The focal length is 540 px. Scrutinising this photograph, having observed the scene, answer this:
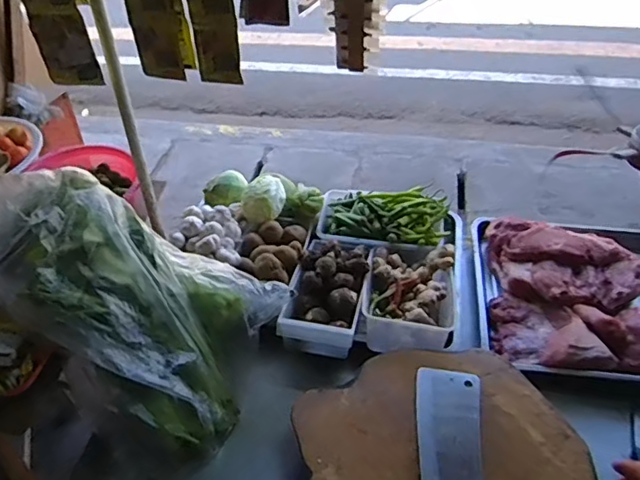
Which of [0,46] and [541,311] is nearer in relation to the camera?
[541,311]

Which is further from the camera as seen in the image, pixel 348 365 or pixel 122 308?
pixel 348 365

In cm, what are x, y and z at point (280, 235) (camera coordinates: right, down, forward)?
(-8.0, -0.9, 108.6)

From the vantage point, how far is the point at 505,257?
110.1cm

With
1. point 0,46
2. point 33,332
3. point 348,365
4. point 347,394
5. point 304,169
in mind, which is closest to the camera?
point 33,332

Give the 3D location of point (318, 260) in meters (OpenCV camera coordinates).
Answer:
(-0.002, 0.038, 0.991)

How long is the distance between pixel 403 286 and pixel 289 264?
21.3cm

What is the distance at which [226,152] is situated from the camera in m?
2.826

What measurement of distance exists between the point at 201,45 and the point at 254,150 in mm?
2087

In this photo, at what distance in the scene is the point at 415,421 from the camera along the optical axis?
2.624 ft

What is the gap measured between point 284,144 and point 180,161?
543 millimetres

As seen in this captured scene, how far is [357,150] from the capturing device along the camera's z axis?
2.908 metres

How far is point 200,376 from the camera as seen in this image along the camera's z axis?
2.760 feet

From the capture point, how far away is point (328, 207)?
118.0 cm

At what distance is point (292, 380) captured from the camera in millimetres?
934

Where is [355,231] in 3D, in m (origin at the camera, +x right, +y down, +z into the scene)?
(0.071, -0.017, 1.103)

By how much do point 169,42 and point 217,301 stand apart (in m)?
0.398

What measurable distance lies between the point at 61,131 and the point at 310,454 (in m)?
1.200

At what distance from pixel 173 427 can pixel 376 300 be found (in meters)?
0.415

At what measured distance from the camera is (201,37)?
29.25 inches

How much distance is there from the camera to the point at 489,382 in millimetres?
844

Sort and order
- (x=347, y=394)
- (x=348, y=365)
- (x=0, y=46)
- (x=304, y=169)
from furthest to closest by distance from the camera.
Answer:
(x=304, y=169)
(x=0, y=46)
(x=348, y=365)
(x=347, y=394)

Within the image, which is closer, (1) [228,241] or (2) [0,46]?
(1) [228,241]
